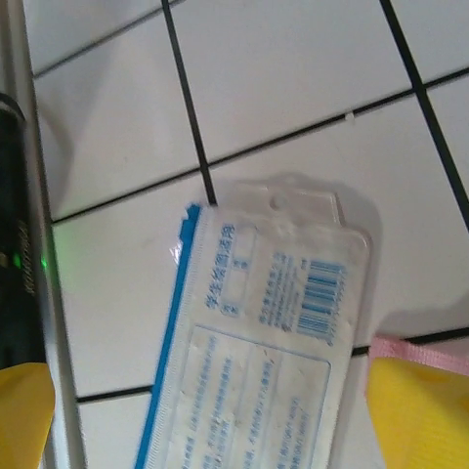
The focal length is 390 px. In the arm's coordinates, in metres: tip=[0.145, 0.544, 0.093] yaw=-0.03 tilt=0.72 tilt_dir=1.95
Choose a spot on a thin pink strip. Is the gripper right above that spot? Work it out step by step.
Thin pink strip: at (434, 354)
Spot straight below the gripper: (268, 348)
Offset right in the picture: about 0.064 m
Offset up in the picture: about -0.001 m
Picture right, in the arm's axes = (cos(yaw), sin(yaw)) = (cos(-0.03), sin(-0.03)) = (1.000, -0.030)
Picture up, in the arm's axes = (-sin(yaw), cos(yaw)) = (0.030, 1.000)
Move = offset right * picture right + offset up * picture up = 0.064 * (1.000, -0.030) + (-0.001) * (0.030, 1.000) = (0.064, -0.003) m
Target = tip + move = (0.145, 0.544) + (0.064, -0.003) = (0.209, 0.541) m
Distance to move = sqrt(0.064^2 + (-0.003)^2) = 0.064 m
Lined up (within 0.02 m)? 0.064 >= 0.02, so no
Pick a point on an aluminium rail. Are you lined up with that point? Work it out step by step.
Aluminium rail: at (33, 195)
Spot straight below the gripper: (268, 348)
Offset right in the picture: about -0.139 m
Offset up in the picture: about 0.087 m
Picture right, in the arm's axes = (cos(yaw), sin(yaw)) = (cos(-0.03), sin(-0.03)) = (1.000, -0.030)
Picture up, in the arm's axes = (-sin(yaw), cos(yaw)) = (0.030, 1.000)
Move = offset right * picture right + offset up * picture up = -0.139 * (1.000, -0.030) + 0.087 * (0.030, 1.000) = (-0.136, 0.091) m
Target = tip + move = (0.145, 0.544) + (-0.136, 0.091) = (0.009, 0.635) m
Distance to move = sqrt((-0.136)^2 + 0.091^2) = 0.164 m
Lined up (within 0.02 m)? 0.164 >= 0.02, so no
